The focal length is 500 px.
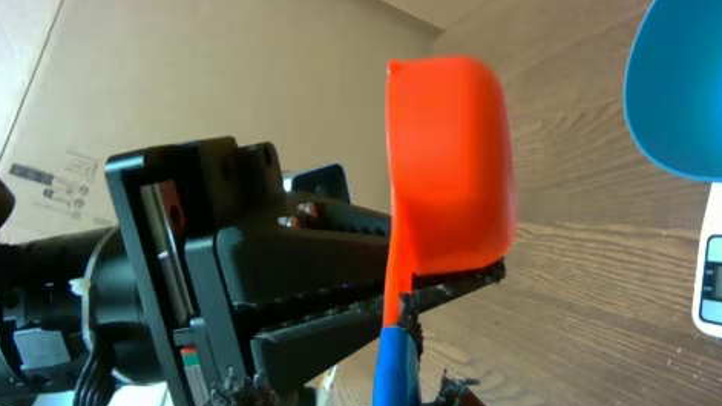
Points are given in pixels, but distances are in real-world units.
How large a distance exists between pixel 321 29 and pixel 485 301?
0.652 metres

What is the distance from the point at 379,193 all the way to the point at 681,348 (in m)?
0.738

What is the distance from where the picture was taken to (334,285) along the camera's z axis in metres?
0.138

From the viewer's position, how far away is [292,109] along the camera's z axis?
987 millimetres

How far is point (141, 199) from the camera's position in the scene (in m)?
0.135

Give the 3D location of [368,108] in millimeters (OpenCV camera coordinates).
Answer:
(15, -194, 1031)

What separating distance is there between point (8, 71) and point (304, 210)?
0.931m

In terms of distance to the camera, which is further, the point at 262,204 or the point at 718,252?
the point at 718,252

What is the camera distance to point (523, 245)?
53.4 cm

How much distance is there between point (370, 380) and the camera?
2.655 feet

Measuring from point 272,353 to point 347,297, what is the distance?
26 mm

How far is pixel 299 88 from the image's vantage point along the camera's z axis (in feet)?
3.239

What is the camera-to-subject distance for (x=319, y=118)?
39.51 inches

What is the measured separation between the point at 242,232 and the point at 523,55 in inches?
24.41

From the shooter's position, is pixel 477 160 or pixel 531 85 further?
pixel 531 85

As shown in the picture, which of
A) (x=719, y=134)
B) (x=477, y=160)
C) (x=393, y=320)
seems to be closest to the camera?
(x=393, y=320)

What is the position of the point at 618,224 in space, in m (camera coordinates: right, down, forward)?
(0.217, 0.018, 0.420)

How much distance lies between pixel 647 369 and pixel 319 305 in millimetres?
317

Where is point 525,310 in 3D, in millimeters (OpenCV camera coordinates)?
(165, 108, 498)

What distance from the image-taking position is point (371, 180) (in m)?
1.044

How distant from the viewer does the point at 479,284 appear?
14.4 cm

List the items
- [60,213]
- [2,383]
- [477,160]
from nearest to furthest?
[477,160] < [2,383] < [60,213]

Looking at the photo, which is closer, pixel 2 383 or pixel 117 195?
pixel 117 195
